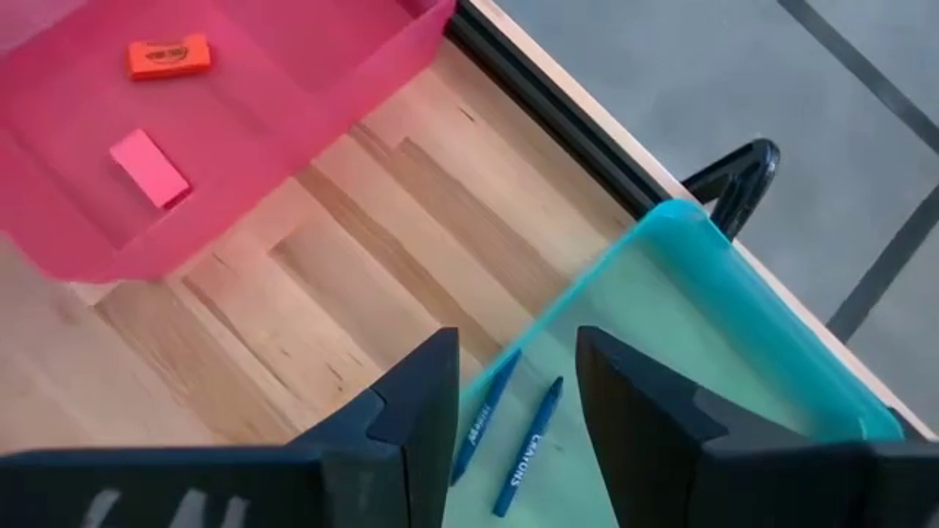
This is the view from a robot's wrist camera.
Q1. Trimming the image from the bottom edge upward, which of the pink eraser at <138, 156> or the orange eraser at <157, 59> stays visible longer?
[1] the pink eraser
[2] the orange eraser
A1. [2] the orange eraser

Q2. To reach the orange eraser at <157, 59> from the image centre, should the gripper move away from or towards the image's left edge?
[1] towards
[2] away from
A2. [1] towards

